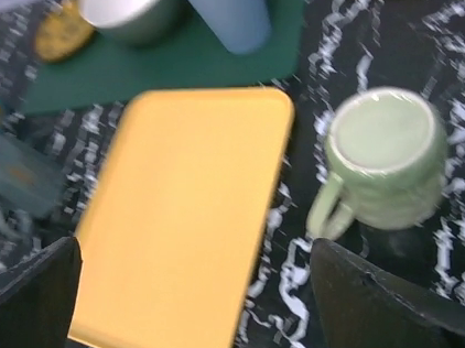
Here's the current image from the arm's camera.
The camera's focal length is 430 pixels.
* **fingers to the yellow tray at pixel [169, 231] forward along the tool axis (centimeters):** 18.3
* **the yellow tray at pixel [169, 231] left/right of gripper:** left
